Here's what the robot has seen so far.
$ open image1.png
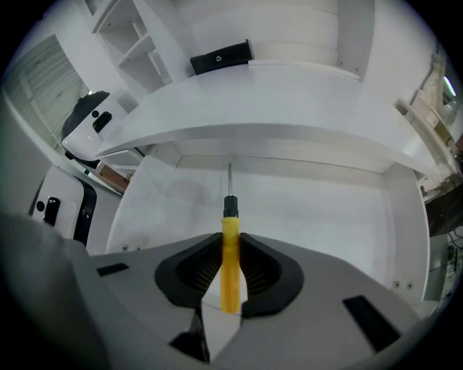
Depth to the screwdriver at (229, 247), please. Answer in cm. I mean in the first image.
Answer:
About 10.7 cm
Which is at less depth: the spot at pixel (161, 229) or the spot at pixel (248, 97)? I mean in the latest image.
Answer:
The spot at pixel (248, 97)
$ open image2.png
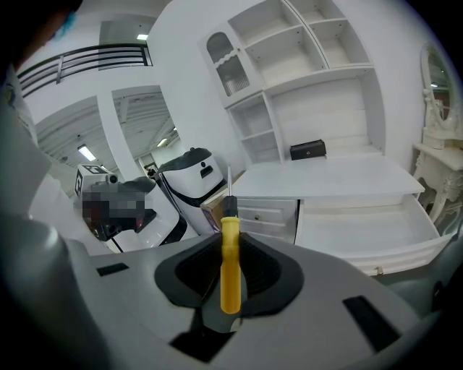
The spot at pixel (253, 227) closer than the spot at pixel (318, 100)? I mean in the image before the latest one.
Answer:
No
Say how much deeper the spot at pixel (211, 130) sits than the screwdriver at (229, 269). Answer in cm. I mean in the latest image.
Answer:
About 100.7 cm
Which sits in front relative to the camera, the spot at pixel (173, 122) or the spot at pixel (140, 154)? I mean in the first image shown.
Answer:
The spot at pixel (173, 122)
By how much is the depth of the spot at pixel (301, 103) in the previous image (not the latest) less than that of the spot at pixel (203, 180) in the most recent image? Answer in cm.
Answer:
84.3 cm
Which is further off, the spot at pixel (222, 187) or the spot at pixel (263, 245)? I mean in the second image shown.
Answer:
The spot at pixel (222, 187)
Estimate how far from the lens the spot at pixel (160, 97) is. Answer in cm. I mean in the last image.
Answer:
About 167.6 cm
